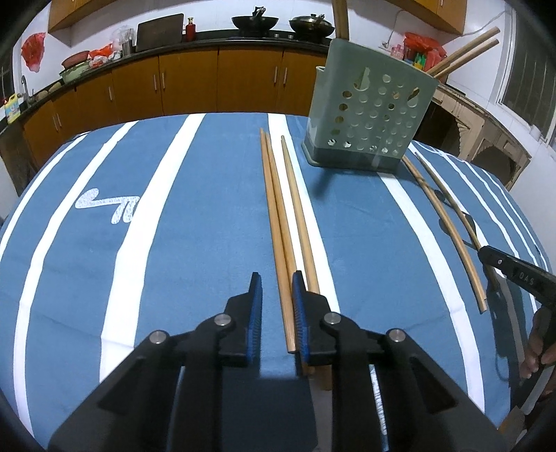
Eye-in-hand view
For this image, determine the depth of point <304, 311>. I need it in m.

0.084 m

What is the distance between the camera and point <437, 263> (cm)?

16.0 cm

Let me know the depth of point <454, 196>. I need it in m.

0.249 m

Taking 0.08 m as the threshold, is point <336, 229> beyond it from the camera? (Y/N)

Y

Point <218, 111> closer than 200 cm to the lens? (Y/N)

Y

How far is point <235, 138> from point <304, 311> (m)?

0.238 m

